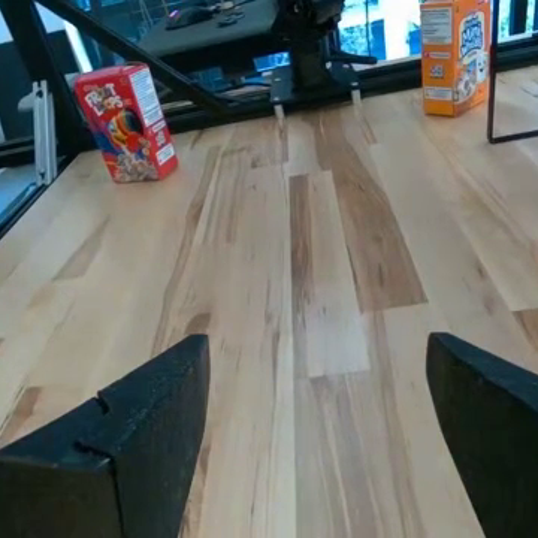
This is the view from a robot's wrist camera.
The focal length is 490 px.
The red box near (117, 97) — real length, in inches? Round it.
5 in
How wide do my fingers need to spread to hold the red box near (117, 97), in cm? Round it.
8 cm
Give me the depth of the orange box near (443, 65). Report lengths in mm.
532 mm
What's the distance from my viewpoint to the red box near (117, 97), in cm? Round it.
53 cm
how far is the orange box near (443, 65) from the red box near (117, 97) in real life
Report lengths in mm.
359 mm
